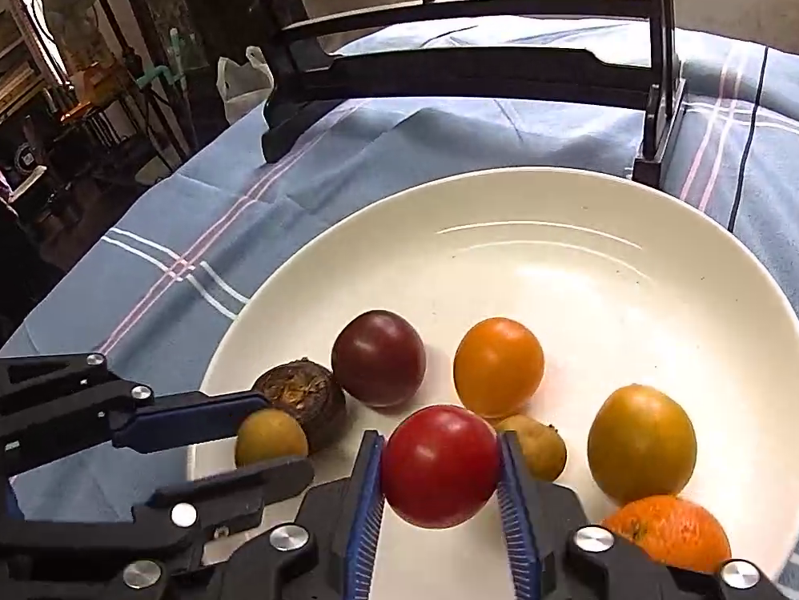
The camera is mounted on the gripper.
Which side of the orange tomato seen at (x=498, y=365), left or right, should a spoon go if it must sit between the orange tomato seen at (x=498, y=365) and the small yellow-green fruit seen at (x=271, y=437) in the picture?
Left
Would taping a card over the right half of the image leave the white plate seen at (x=678, y=257) mostly uncovered?
No
If a tool must reach the orange tomato seen at (x=498, y=365) from the side not facing the small yellow-green fruit seen at (x=271, y=437), is that left or right, from the camera's view?
Right
